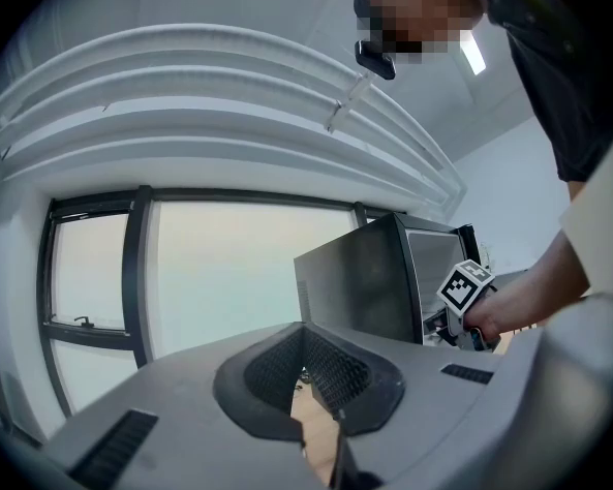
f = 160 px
Of the two, pixel 207,237 and pixel 270,219, the one nearest the camera is pixel 207,237.
Measured from the camera, pixel 399,251 is 18 centimeters away.
By my estimate, pixel 384,274 is 20 centimeters from the camera.
The distance between the camera and pixel 421,146 comes out to 105 centimeters.
Looking through the camera, pixel 266,144 is about 83 centimeters away.
Seen from the camera, pixel 205,172 lies at a depth of 73 centimeters.
Pixel 205,172 and pixel 421,146 are 164 centimeters apart.
